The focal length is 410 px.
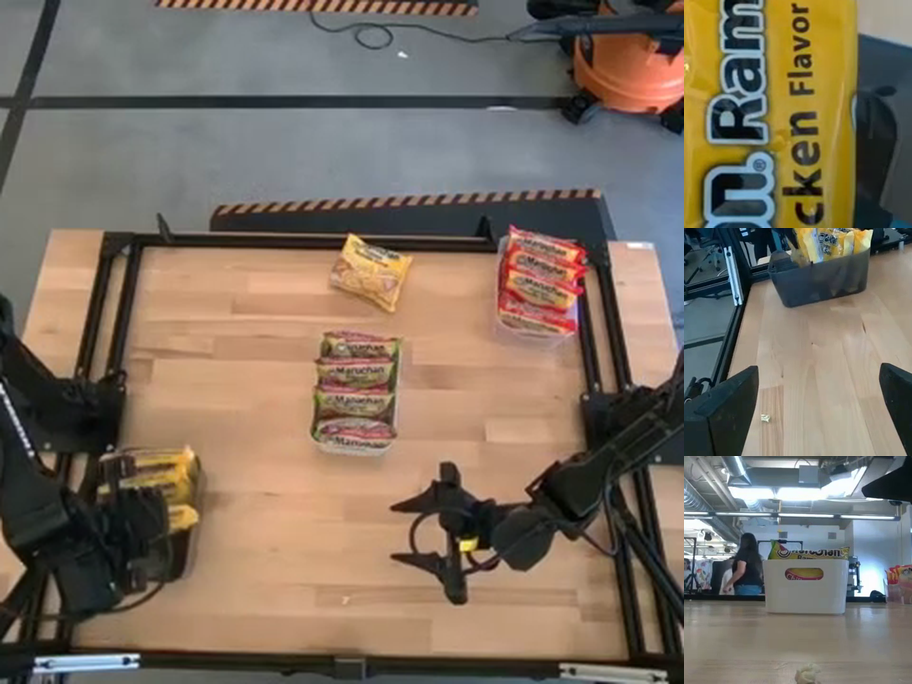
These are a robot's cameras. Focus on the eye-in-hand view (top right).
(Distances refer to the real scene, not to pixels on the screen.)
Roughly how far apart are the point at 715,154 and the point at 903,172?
174mm

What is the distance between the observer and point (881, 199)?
8.81 inches

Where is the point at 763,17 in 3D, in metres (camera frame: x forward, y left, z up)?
(0.068, 0.006, 0.016)

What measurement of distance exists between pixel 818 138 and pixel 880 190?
0.164 meters

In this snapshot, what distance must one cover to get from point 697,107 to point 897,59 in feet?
0.562

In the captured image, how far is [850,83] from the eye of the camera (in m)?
0.071

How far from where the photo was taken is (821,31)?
7.0 centimetres

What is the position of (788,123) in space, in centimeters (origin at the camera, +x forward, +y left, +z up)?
(6.7, 0.2, -0.1)

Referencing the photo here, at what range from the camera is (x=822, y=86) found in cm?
6.9

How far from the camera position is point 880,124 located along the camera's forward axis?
0.223 metres

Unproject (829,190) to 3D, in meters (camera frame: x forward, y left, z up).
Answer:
(0.068, -0.005, -0.012)

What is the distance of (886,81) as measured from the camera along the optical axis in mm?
223

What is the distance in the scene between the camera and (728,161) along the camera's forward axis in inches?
2.55

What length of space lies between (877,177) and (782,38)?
6.55 inches

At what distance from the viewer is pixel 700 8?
0.219 feet

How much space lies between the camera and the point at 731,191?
0.211 feet
